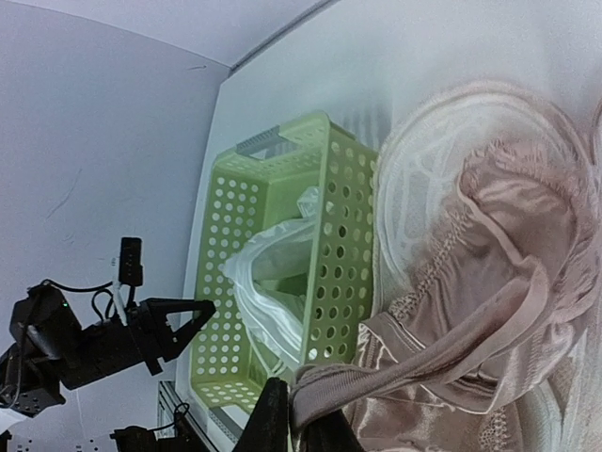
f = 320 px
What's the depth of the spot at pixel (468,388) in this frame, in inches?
6.0
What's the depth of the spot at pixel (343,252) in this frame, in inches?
9.2
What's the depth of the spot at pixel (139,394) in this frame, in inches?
23.2
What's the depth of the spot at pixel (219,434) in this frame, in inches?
17.5
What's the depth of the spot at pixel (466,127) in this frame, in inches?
7.4
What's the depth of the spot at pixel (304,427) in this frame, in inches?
2.8
